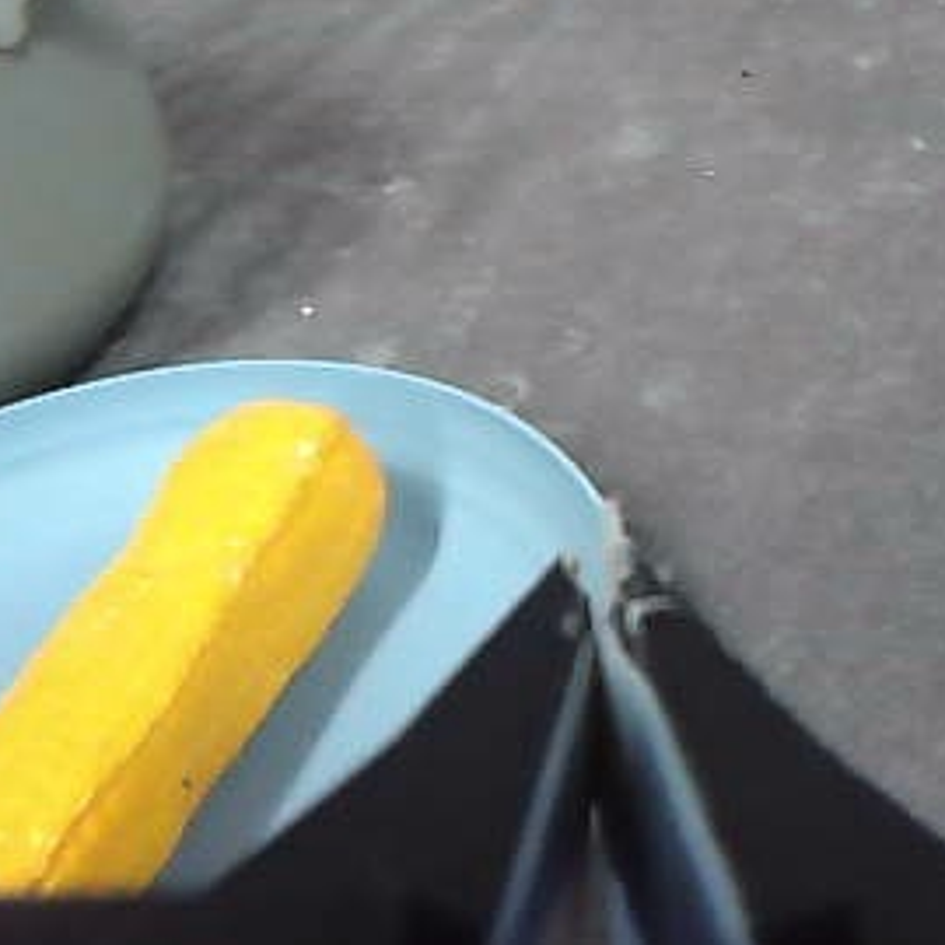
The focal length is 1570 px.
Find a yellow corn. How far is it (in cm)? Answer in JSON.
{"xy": [78, 782], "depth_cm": 24.5}
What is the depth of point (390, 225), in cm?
46.6
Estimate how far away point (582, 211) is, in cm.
45.7
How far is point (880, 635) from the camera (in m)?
0.300
